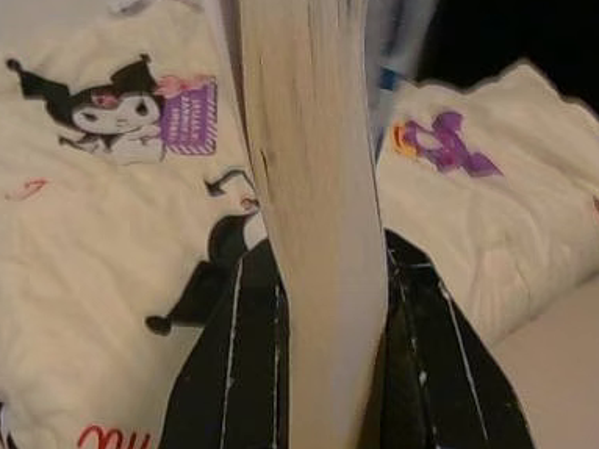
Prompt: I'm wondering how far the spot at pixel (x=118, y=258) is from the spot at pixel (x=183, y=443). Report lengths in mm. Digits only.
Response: 490

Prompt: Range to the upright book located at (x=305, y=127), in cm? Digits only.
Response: 7.1

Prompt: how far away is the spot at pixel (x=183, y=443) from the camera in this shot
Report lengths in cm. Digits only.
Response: 6.7

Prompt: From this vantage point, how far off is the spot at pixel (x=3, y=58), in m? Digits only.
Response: 0.801

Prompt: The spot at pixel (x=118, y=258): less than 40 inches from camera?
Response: Yes.

